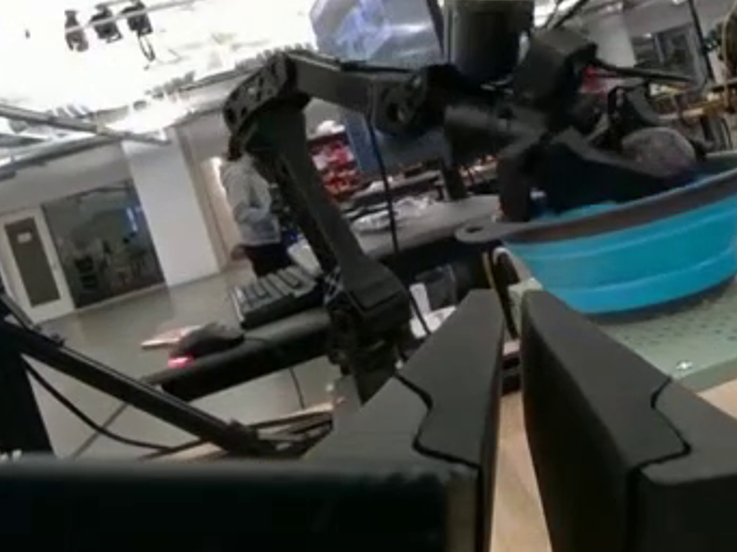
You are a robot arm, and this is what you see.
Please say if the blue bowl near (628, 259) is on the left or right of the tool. right
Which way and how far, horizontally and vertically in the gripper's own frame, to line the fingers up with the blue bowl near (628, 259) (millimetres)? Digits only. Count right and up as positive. 100, -130
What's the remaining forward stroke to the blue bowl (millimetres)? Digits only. 298
